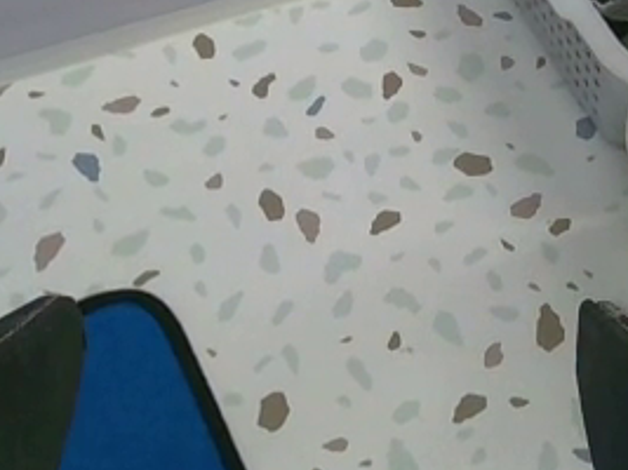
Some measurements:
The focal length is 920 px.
What depth would a depth sensor at the camera report for the spot at [135, 306] (cm)? approx. 46 centimetres
What depth would a depth sensor at the camera report for the spot at [584, 90] (cm)? approx. 49 centimetres
What depth would a depth sensor at the camera report for the spot at [85, 125] (cm)? approx. 52 centimetres
